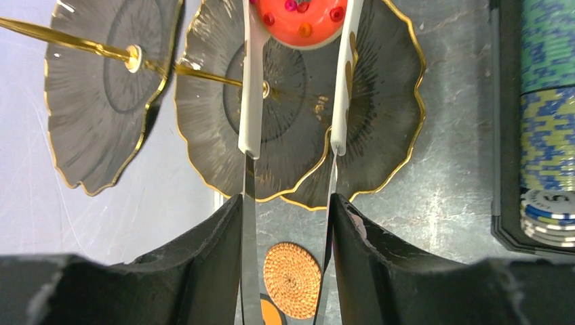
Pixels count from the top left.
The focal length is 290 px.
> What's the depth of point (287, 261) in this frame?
41.4 cm
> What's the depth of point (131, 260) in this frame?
46.6 cm
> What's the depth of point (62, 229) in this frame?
38.9 cm
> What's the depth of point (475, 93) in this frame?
27.0 cm
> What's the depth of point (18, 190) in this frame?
35.0 cm
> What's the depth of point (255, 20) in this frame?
15.7 cm
